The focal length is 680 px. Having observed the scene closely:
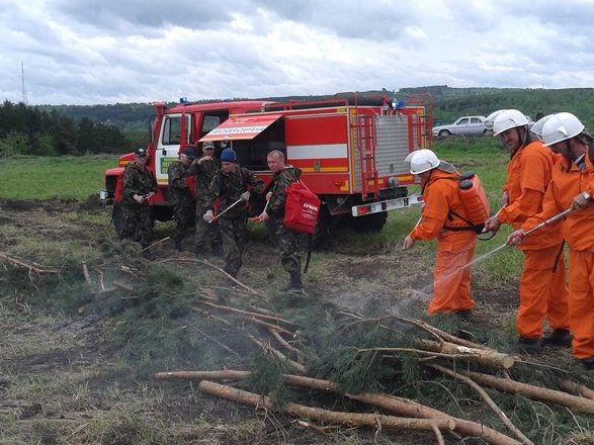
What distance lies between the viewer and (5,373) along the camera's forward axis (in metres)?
5.48

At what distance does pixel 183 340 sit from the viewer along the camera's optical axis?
5.71m

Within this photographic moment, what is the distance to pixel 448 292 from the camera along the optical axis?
5.85 m

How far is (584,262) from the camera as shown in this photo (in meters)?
4.77

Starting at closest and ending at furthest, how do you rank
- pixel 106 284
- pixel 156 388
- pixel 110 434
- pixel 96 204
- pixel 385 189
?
1. pixel 110 434
2. pixel 156 388
3. pixel 106 284
4. pixel 385 189
5. pixel 96 204

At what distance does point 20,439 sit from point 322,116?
6463 millimetres

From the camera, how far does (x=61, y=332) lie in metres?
6.58

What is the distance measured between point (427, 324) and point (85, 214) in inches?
494

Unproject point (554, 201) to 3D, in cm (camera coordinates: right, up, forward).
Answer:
(196, 16, 512)

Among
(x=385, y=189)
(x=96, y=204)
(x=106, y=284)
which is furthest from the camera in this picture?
(x=96, y=204)

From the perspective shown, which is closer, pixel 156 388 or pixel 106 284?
pixel 156 388

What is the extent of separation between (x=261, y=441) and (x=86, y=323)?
3.26 meters

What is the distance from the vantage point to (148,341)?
5805 mm

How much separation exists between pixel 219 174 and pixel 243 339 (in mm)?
3383

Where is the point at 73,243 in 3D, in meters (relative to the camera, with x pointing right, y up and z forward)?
(-3.74, -0.34, 11.41)

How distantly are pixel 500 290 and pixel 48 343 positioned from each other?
15.9ft

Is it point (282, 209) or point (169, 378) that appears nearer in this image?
point (169, 378)

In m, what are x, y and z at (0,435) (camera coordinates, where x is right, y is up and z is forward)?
(-1.84, -1.32, 4.27)

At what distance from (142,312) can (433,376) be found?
9.83 ft

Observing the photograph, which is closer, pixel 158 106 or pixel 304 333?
pixel 304 333

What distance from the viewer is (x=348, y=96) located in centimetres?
985

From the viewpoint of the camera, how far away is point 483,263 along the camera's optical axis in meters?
8.73

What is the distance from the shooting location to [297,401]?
459 centimetres
